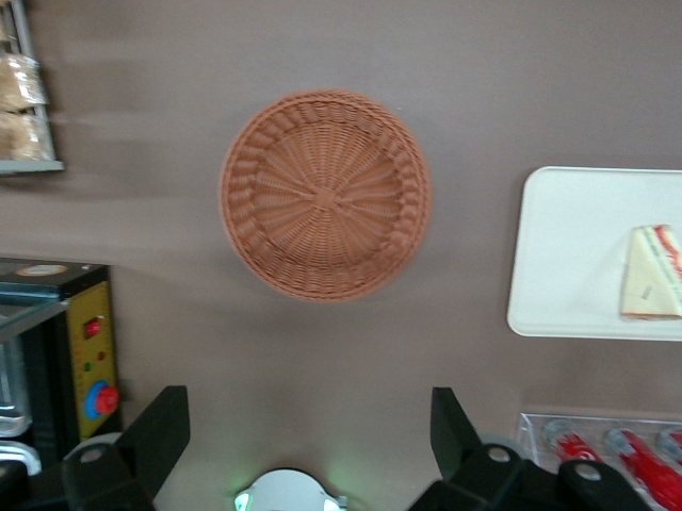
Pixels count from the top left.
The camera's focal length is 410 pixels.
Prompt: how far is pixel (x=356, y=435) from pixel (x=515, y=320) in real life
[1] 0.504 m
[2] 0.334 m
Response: 2

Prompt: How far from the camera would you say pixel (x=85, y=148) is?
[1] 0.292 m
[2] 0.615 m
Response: 2

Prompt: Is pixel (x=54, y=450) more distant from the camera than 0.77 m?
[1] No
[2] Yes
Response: 1

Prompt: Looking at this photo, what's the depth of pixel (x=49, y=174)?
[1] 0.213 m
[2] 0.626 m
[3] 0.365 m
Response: 2

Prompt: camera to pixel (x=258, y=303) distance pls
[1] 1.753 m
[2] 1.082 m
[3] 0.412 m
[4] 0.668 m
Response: 4

